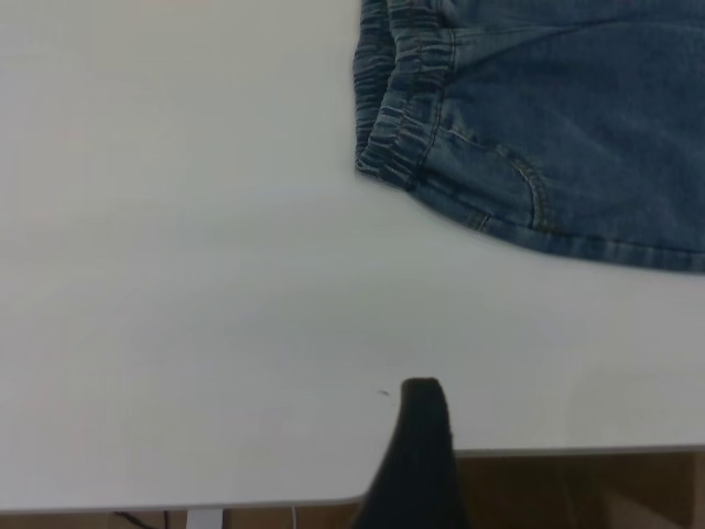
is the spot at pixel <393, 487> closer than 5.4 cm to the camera No.
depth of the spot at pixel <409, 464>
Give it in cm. Roughly 9.7 cm.
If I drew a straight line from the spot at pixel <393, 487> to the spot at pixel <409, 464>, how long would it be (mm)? Roughly 7 mm.
